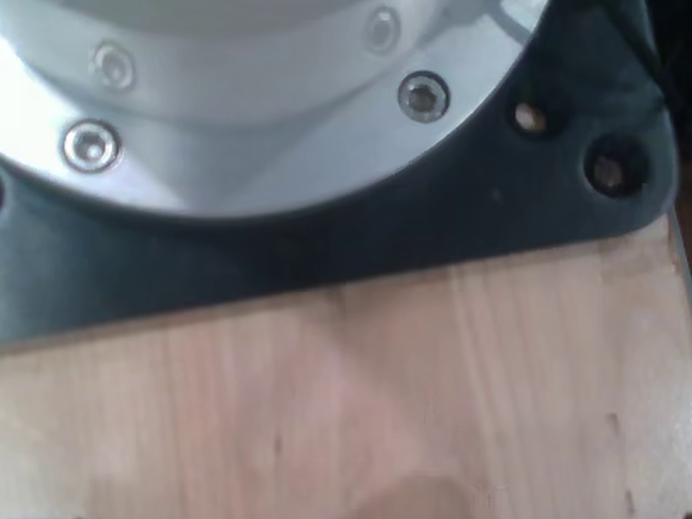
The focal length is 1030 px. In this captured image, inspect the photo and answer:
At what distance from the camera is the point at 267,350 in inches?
7.05

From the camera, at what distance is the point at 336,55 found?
115 millimetres

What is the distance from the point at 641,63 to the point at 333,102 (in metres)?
0.07

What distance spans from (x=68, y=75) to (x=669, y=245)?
0.11 metres

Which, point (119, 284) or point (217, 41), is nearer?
point (217, 41)

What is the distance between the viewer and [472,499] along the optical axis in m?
0.18

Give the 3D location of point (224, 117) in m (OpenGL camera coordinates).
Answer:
(-0.015, 0.017, -0.129)

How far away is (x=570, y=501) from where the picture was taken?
0.18 m

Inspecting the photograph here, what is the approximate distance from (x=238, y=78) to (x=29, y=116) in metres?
0.06

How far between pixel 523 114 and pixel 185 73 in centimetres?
7.2

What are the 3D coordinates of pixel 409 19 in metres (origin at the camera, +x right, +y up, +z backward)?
(0.007, 0.026, -0.114)

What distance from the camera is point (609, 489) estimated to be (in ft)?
0.59

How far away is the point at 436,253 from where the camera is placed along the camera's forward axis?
0.18 metres

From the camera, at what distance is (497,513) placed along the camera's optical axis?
17.8cm

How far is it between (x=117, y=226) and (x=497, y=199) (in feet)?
0.21

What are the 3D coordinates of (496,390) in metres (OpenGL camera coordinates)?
(0.026, -0.023, -0.181)

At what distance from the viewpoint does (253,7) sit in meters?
0.10

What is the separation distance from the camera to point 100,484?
0.572 feet

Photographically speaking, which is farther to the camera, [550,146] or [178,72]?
[550,146]

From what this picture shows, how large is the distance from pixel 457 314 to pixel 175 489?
0.06m

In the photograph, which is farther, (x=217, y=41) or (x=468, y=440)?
(x=468, y=440)
